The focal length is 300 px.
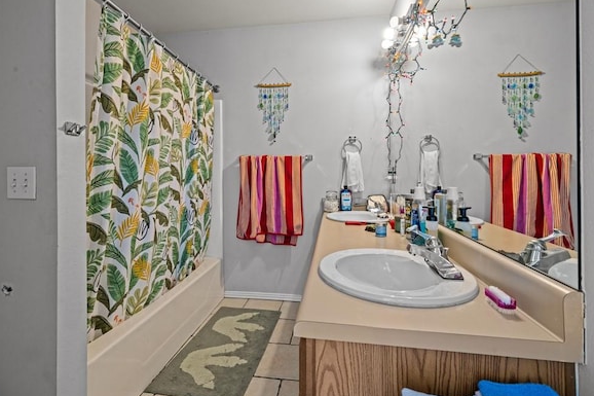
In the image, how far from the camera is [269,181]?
2.53 meters

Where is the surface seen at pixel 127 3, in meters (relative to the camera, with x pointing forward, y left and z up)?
(2.19, 1.26, 1.45)

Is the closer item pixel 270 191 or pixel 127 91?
pixel 127 91

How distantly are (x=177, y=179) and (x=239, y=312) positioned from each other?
118 centimetres

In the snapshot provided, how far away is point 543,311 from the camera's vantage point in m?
0.68

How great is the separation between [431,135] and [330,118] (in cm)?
90

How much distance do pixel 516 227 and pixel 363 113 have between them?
1720mm

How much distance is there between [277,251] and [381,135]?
4.33 feet

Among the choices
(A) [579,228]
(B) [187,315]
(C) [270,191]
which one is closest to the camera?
(A) [579,228]

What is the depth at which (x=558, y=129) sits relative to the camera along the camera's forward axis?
780 millimetres

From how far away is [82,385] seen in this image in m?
1.10

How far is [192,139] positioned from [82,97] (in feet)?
3.80

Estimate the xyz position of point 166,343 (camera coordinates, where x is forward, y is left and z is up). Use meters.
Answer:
(1.75, 0.76, -0.84)

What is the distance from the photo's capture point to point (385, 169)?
2414 mm

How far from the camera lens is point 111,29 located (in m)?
1.36

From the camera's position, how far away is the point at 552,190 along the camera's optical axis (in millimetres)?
781

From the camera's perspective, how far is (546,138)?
84cm

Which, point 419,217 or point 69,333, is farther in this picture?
point 419,217

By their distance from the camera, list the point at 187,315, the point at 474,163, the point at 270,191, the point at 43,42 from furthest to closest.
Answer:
the point at 270,191, the point at 187,315, the point at 474,163, the point at 43,42

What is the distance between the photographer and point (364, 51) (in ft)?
8.03

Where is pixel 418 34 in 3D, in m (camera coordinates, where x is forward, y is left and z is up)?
(1.67, -0.68, 0.91)

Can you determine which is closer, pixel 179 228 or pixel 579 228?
pixel 579 228

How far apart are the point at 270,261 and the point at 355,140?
1.28 m
